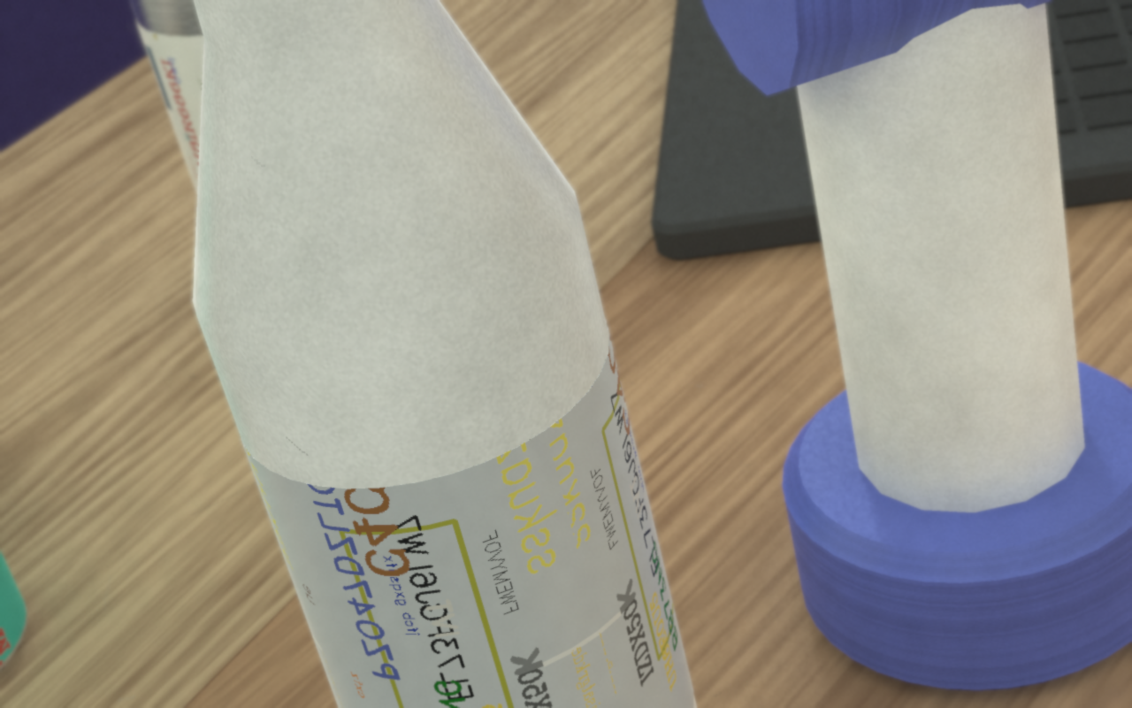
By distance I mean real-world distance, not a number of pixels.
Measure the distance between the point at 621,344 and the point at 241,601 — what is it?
12.5cm

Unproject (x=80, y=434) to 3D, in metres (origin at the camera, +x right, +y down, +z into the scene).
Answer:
(-0.134, 0.022, 0.544)

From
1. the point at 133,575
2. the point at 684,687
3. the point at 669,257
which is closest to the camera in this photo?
the point at 684,687

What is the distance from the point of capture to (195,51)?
53.6cm

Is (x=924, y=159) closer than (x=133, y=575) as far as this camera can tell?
Yes

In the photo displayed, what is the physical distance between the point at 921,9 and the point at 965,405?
0.082m

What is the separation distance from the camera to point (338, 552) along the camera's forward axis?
0.972 ft

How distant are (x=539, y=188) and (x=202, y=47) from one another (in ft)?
0.897

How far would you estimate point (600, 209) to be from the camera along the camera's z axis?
23.24 inches

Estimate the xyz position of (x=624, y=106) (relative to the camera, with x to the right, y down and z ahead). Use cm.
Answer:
(1.9, -8.1, 64.7)

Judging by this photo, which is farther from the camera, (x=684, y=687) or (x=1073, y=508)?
(x=1073, y=508)

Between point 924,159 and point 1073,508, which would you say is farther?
point 1073,508

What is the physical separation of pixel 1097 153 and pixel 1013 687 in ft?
0.656

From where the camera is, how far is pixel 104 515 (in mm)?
507

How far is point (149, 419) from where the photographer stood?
54.3 cm

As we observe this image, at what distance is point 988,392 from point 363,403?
0.138 metres

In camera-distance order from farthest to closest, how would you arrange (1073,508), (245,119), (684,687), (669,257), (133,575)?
(669,257)
(133,575)
(1073,508)
(684,687)
(245,119)

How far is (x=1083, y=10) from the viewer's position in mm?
607

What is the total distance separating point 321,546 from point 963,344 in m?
0.129

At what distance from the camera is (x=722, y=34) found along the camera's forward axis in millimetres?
354

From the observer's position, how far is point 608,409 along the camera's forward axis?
302 mm

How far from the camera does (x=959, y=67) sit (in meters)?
0.331

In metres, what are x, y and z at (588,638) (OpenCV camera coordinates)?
(0.004, 0.044, 0.309)
